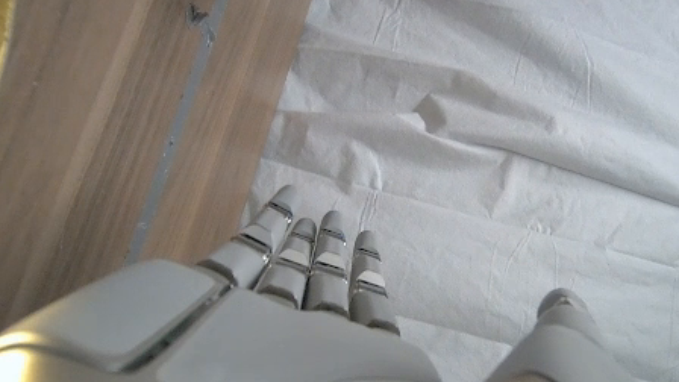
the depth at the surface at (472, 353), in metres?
0.508

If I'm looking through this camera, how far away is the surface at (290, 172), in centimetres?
56.3

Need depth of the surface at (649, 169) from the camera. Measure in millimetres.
567

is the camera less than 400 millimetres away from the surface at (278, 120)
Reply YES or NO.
NO

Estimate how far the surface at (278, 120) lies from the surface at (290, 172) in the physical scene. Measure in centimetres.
7.7

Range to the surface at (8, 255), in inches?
6.7

